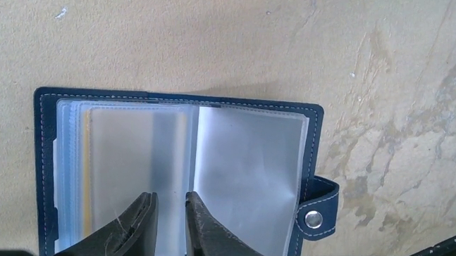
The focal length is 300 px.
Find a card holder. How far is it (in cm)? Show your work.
Position in the image: (242, 162)
Opposite edges: (37, 173), (337, 187)
Size in pixels = √((337 − 37)² + (187 − 173)²) = 300 px
Physical size ≈ 16.3 cm
Depth = focal length × physical size ÷ size in pixels = 300 × 16.3 ÷ 300 = 16.3 cm
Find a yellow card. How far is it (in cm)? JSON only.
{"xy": [87, 167], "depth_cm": 15.9}
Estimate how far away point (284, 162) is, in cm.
15.9
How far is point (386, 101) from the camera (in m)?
0.23
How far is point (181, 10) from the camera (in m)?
0.17
